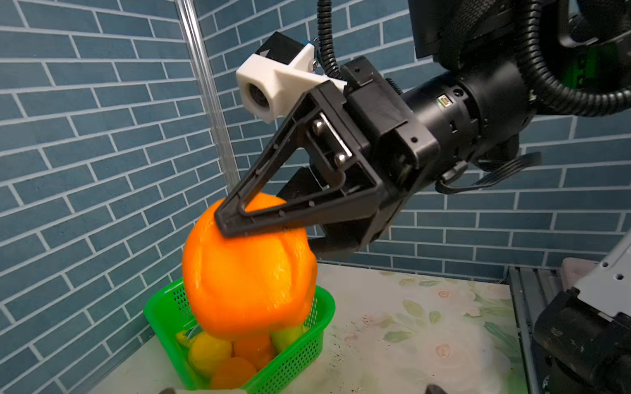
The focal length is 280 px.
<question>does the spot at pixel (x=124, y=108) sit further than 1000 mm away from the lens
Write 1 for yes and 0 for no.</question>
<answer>0</answer>
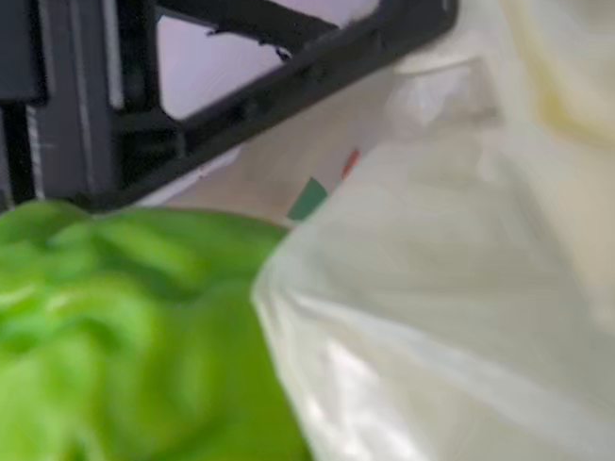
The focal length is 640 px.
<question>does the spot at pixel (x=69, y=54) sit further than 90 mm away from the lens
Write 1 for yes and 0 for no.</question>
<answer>1</answer>
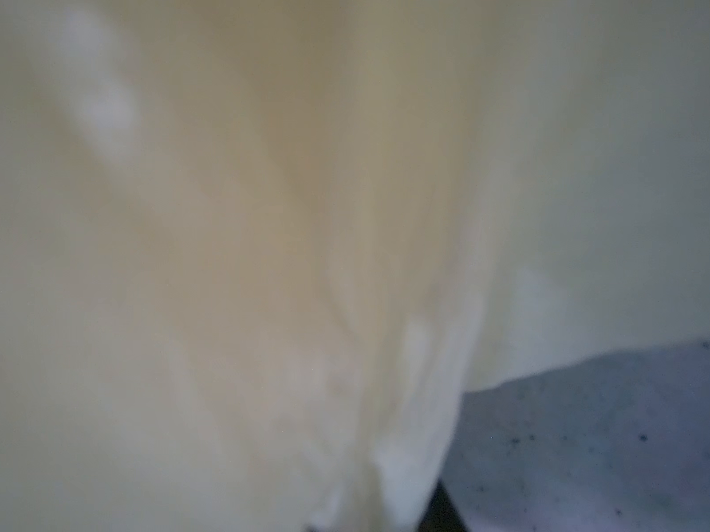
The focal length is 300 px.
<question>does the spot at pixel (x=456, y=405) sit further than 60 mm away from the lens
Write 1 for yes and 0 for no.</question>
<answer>1</answer>
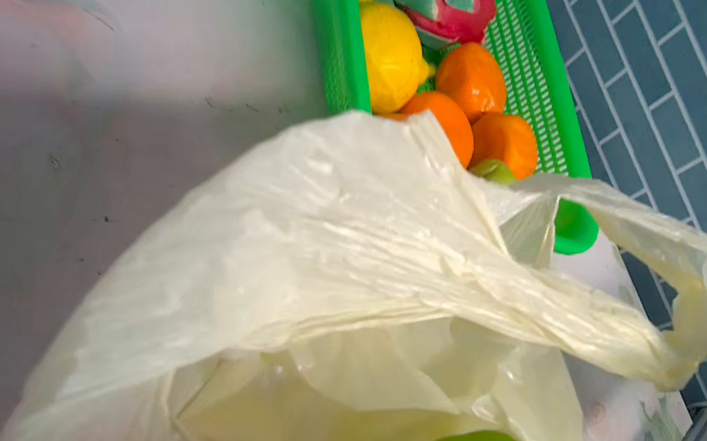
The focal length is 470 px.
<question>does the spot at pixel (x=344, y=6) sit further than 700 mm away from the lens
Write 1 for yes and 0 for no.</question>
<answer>0</answer>
